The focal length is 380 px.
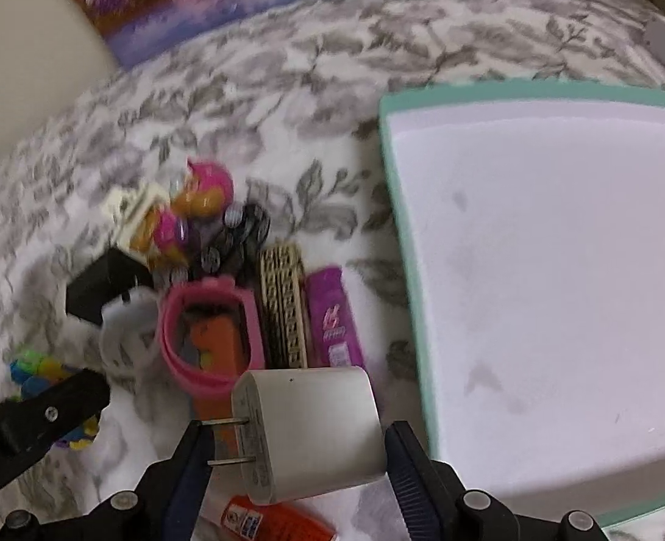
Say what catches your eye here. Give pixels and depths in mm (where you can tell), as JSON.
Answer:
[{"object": "white charger plug", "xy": [313, 432], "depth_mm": 102}, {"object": "teal-rimmed white tray", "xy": [405, 230], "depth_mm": 166}, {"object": "spinner", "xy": [39, 371]}, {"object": "orange glue bottle", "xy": [279, 532], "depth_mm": 128}]

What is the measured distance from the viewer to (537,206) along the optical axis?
183 mm

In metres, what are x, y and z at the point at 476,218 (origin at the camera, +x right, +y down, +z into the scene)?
(0.076, -0.029, 0.189)

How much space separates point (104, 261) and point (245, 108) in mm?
167

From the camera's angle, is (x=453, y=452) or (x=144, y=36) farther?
(x=144, y=36)

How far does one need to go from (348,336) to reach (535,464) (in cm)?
10.6

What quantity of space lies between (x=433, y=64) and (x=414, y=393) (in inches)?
9.57

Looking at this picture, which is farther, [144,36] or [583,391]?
[144,36]

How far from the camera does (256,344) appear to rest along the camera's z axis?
15.5cm

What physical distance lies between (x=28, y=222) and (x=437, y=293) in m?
0.453

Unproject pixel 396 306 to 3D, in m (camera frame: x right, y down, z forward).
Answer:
(0.032, 0.017, 0.182)

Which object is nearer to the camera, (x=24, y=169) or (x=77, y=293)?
(x=77, y=293)

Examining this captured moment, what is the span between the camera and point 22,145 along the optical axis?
48.8 centimetres

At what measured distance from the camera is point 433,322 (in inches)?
6.73

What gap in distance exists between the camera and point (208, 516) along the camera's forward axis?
0.154 m

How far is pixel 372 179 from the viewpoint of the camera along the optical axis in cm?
22.0

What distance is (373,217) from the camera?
0.683 feet

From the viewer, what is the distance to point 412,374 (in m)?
0.165
